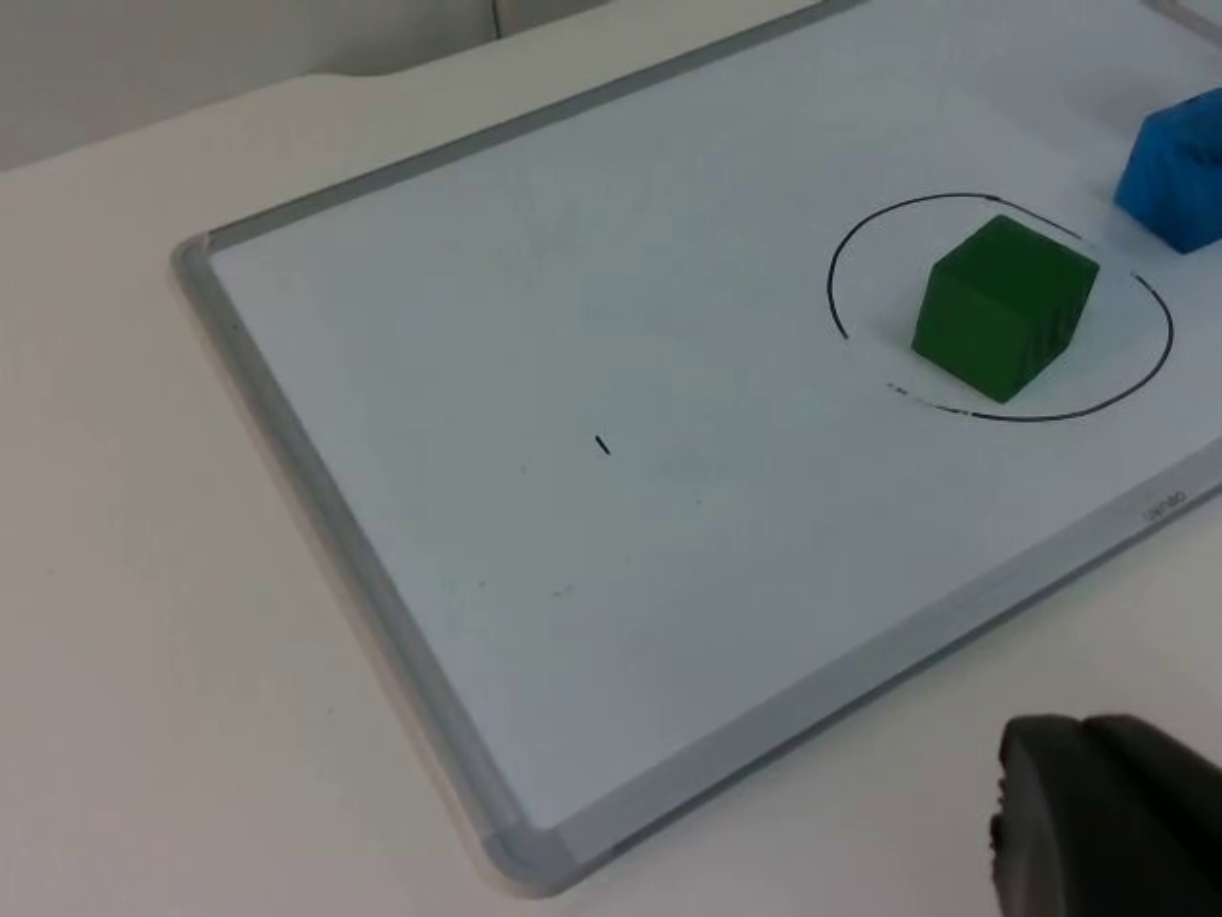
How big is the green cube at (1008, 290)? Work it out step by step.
Actual size ≈ 6.9 cm
Edge pixels: (963, 381), (1037, 233)
Apparent size = √((1037 − 963)² + (381 − 233)²) = 165 px
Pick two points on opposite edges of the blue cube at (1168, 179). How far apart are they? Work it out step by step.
Actual size ≈ 6.2 cm
Edge pixels: (1168, 109), (1168, 243)
Apparent size = 243 − 109 = 134 px
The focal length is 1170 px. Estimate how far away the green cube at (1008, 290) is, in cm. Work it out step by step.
Distance = focal length × actual size / apparent size = 1170 × 6.9 / 165 = 48.9 cm
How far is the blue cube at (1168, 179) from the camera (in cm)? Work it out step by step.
Distance = focal length × actual size / apparent size = 1170 × 6.2 / 134 = 54.1 cm
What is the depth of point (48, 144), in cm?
65.7
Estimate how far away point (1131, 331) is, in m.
0.536
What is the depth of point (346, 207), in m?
0.621
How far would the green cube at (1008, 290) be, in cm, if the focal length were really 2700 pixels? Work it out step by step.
Distance = focal length × actual size / apparent size = 2700 × 6.9 / 165 = 112.9 cm
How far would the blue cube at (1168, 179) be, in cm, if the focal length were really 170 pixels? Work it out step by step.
Distance = focal length × actual size / apparent size = 170 × 6.2 / 134 = 7.9 cm
